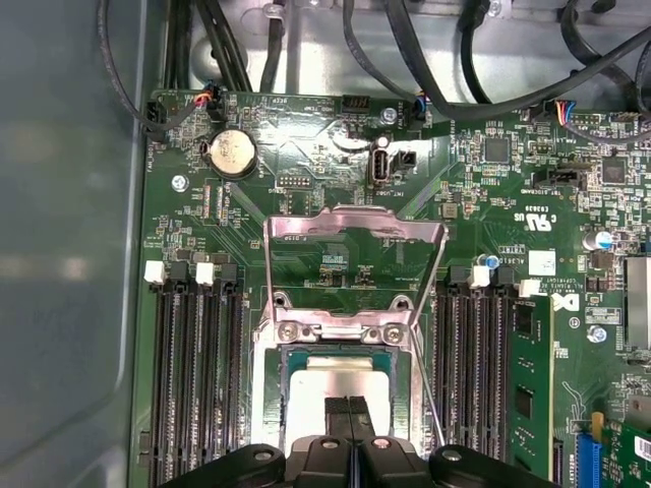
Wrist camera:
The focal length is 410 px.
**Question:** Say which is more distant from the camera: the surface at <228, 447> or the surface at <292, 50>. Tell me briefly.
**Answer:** That would be the surface at <292, 50>.

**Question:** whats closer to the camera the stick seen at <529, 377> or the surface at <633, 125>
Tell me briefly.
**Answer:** The stick seen at <529, 377> is closer to the camera.

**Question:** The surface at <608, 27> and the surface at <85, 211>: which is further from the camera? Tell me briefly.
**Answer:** Looks like the surface at <608, 27>.

